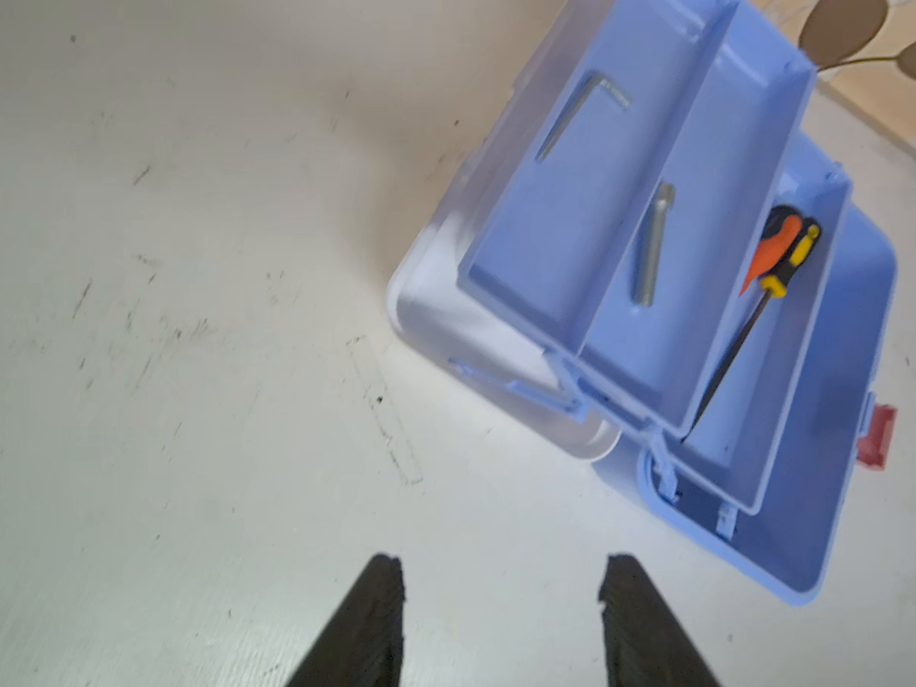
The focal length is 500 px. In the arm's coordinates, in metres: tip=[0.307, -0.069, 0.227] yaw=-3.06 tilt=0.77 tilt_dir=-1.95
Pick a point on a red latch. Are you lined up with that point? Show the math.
Red latch: at (874, 442)
Going straight down, the gripper lands at: (351, 473)
Offset right in the picture ≈ 0.361 m
Offset up in the picture ≈ 0.010 m
Picture right, in the arm's axes = (cos(yaw), sin(yaw)) = (cos(-3.06), sin(-3.06)) = (-0.997, -0.082)
Picture up, in the arm's axes = (-sin(yaw), cos(yaw)) = (0.082, -0.997)
Move = offset right * picture right + offset up * picture up = 0.361 * (-0.997, -0.082) + 0.010 * (0.082, -0.997) = (-0.359, -0.040) m
Target = tip + move = (0.307, -0.069) + (-0.359, -0.040) = (-0.052, -0.109) m
Length of the move = sqrt((-0.359)^2 + (-0.040)^2) = 0.361 m
Lined up (within 0.02 m)? 0.361 >= 0.02, so no
